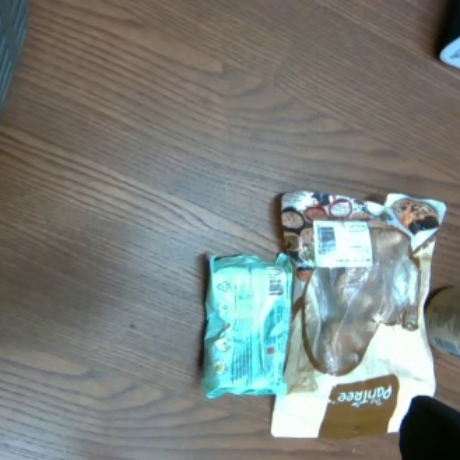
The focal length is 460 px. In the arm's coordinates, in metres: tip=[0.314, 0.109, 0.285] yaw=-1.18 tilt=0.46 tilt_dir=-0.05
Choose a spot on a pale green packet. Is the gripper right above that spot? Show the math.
Pale green packet: at (250, 281)
Where the gripper would land: (110, 279)
Gap right in the picture ≈ 0.114 m
Gap up in the picture ≈ -0.001 m
Picture right, in the arm's axes = (cos(yaw), sin(yaw)) = (cos(-1.18), sin(-1.18)) = (0.381, -0.925)
Picture up, in the arm's axes = (-sin(yaw), cos(yaw)) = (0.925, 0.381)
Move = gap right · picture right + gap up · picture up = 0.114 · (0.381, -0.925) + (-0.001) · (0.925, 0.381) = (0.043, -0.106) m
Goal = tip + move = (0.314, 0.109) + (0.043, -0.106) = (0.357, 0.003) m
Distance to move = √(0.043² + (-0.106)²) = 0.114 m
Lined up (within 0.02 m)? 0.114 ≥ 0.02, so no
